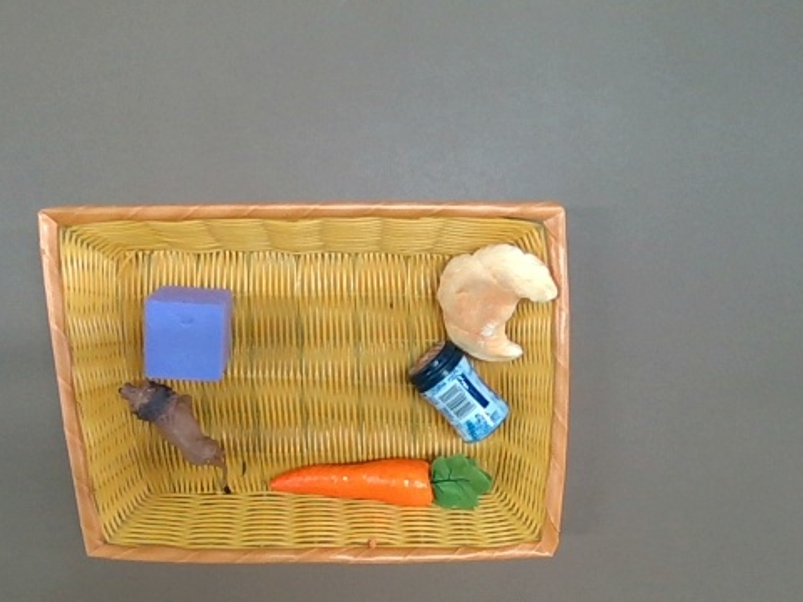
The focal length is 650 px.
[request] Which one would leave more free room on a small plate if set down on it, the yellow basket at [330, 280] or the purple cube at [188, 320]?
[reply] the purple cube
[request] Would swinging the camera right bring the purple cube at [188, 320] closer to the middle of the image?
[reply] no
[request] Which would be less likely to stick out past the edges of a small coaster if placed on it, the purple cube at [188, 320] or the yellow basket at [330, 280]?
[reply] the purple cube
